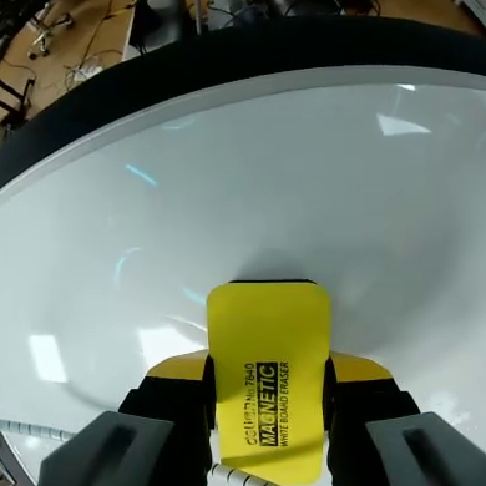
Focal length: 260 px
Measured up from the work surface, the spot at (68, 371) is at 0.0 cm.
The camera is 12.7 cm above the work surface.
